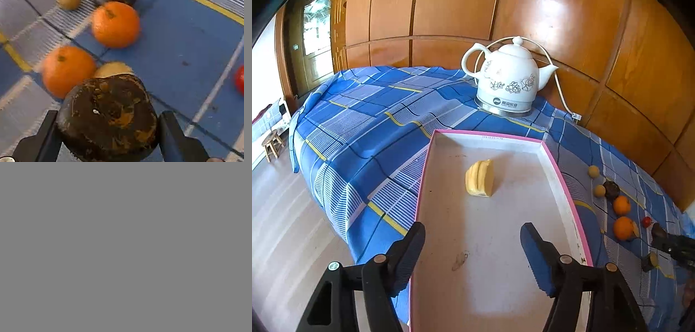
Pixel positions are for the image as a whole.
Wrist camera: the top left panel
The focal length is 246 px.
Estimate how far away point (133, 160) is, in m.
0.101
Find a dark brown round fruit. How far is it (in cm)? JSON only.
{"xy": [109, 123], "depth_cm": 10.3}
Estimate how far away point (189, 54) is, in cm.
19.8
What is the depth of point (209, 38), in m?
0.202
